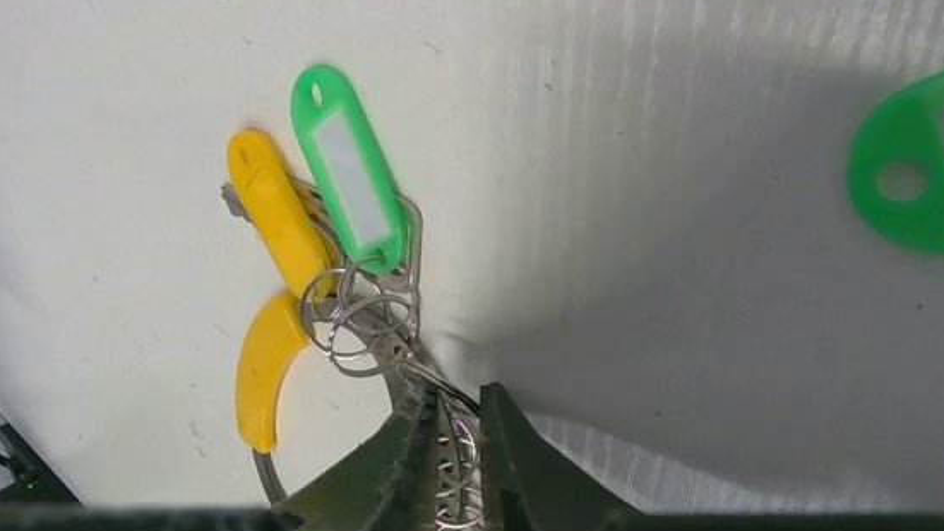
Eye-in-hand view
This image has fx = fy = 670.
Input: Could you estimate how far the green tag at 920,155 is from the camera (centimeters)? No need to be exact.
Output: The depth is 8 cm.
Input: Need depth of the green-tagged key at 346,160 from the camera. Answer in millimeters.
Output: Around 149 mm.
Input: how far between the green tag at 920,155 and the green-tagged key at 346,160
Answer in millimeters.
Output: Somewhere around 108 mm.
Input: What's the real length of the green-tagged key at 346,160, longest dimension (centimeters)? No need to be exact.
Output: It measures roughly 5 cm.
